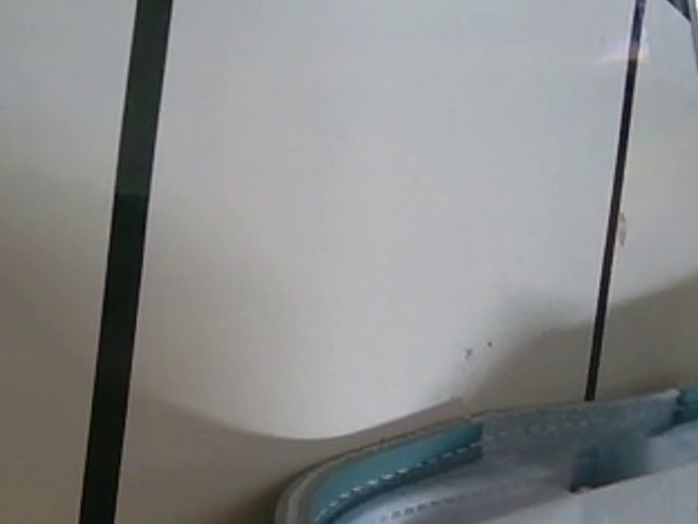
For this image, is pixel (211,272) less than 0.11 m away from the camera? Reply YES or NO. YES
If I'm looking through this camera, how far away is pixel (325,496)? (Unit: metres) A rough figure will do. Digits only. 0.09
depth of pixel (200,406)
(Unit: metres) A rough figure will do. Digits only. 0.09
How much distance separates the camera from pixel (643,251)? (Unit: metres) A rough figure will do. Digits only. 0.17
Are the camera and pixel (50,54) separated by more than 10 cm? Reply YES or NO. NO
